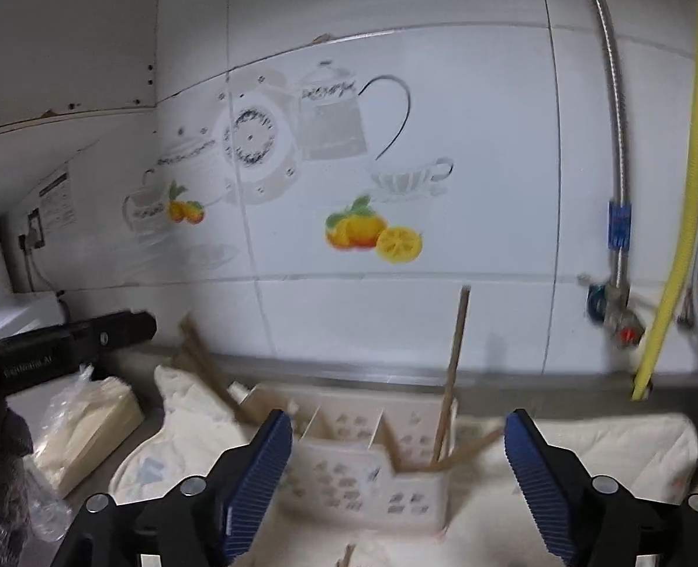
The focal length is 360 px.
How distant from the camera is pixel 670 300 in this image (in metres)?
0.248

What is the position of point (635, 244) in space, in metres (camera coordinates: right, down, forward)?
(0.270, -0.046, 0.263)

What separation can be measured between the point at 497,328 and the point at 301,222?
0.762 feet

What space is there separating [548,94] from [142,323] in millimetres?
356

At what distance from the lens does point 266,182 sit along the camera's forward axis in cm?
37.1

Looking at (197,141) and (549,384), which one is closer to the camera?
(549,384)

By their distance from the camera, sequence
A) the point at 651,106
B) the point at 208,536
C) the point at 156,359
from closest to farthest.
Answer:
the point at 208,536 < the point at 651,106 < the point at 156,359

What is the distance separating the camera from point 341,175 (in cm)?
34.3

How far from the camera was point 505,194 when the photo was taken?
29.8 cm

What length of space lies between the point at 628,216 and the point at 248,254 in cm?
39.3

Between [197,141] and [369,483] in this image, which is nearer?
[369,483]

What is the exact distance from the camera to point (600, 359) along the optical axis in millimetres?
314

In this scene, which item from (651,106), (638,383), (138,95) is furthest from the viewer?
(138,95)

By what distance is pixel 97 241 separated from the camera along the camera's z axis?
509 mm

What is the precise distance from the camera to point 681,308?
0.257 meters

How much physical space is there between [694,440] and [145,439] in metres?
0.797

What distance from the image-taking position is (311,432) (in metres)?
0.323

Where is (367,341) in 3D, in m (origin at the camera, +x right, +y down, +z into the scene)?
(0.021, 0.065, 0.402)

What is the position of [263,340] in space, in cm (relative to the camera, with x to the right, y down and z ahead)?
(-11.1, 7.1, 45.3)

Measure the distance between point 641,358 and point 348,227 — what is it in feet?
1.156

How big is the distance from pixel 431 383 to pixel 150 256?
0.423m

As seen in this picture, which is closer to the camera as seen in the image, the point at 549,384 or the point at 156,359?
the point at 549,384

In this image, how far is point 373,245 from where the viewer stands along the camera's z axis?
35.9cm
